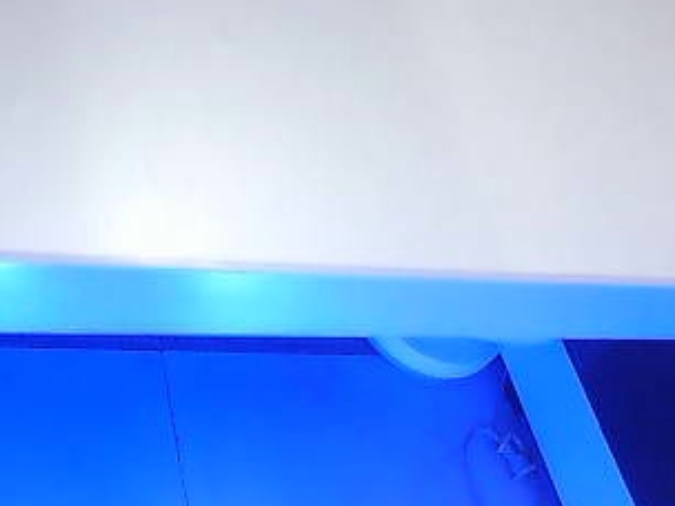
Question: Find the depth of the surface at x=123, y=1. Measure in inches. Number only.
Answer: 9.8

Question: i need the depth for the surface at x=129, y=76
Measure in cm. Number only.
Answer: 23.4

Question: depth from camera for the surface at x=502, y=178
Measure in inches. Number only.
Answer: 10.5

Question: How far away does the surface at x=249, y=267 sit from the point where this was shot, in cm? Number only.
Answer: 21.4

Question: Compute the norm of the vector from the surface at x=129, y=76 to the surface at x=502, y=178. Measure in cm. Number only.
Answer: 9.7

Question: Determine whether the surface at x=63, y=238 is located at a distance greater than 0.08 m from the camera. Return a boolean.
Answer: true

